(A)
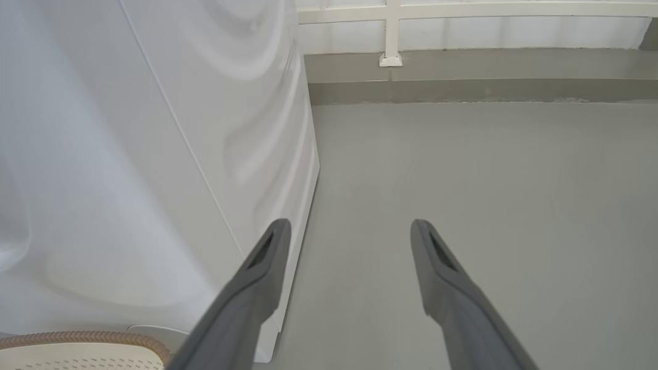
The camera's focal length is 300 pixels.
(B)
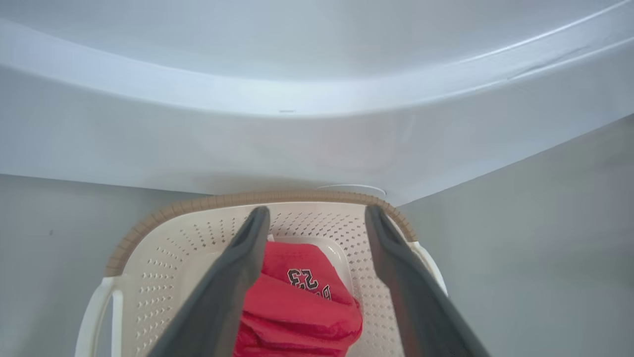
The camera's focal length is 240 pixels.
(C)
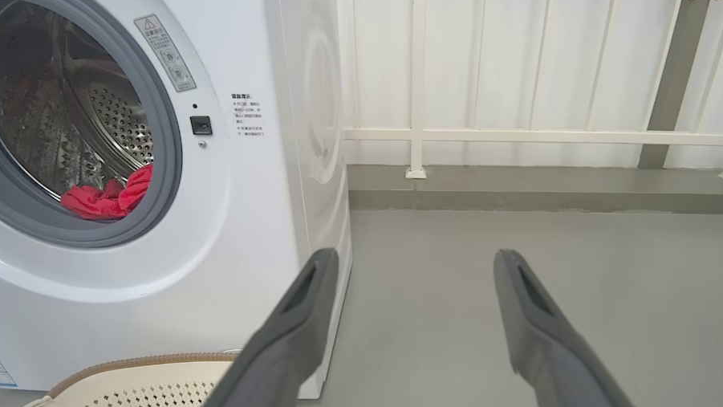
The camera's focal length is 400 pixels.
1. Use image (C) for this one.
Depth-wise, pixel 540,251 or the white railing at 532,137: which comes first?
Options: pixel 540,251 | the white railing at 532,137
pixel 540,251
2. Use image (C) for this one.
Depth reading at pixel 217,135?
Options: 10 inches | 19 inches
19 inches
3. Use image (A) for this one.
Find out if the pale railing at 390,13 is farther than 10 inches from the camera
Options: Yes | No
Yes
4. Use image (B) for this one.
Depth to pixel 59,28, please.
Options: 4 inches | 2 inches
4 inches
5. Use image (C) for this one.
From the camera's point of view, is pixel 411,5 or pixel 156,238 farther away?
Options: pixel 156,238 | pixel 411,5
pixel 411,5
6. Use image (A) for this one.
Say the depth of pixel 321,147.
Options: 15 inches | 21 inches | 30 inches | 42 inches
30 inches
